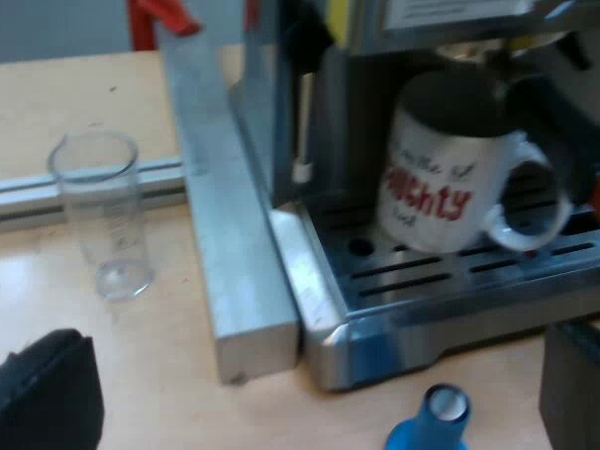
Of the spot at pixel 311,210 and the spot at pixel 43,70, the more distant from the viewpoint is the spot at pixel 43,70.
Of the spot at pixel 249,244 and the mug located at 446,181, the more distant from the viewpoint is the spot at pixel 249,244.
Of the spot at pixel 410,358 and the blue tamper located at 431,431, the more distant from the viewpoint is the spot at pixel 410,358.
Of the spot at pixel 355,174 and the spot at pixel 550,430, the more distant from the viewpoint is the spot at pixel 355,174.
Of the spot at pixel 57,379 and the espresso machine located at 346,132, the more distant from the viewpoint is the espresso machine located at 346,132.
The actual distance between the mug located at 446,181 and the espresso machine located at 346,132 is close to 8.4 centimeters.
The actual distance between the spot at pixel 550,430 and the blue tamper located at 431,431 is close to 21.4 centimeters.
